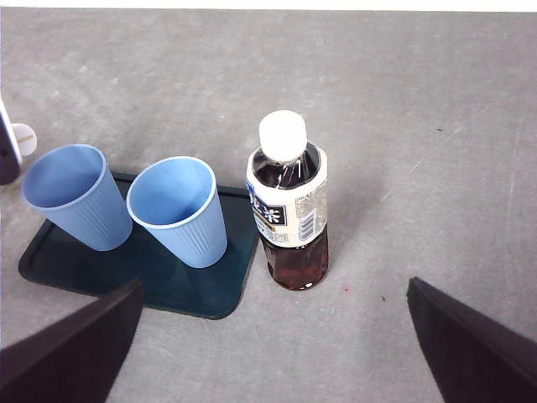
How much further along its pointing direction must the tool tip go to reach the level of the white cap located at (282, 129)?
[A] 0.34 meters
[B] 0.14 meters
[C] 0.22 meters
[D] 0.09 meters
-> B
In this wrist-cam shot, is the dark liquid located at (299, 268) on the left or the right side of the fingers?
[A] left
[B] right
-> B
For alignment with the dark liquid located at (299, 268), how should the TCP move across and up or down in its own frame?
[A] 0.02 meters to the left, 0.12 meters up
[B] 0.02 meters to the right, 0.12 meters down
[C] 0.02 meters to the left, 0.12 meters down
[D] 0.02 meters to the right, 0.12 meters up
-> B
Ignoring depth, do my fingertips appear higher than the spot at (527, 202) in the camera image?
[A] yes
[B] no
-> B
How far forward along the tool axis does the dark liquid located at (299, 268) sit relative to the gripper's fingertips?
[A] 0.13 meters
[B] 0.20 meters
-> B
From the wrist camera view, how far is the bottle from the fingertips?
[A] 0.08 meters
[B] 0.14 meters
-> B
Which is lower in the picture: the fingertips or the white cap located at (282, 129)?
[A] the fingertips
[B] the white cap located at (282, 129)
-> A
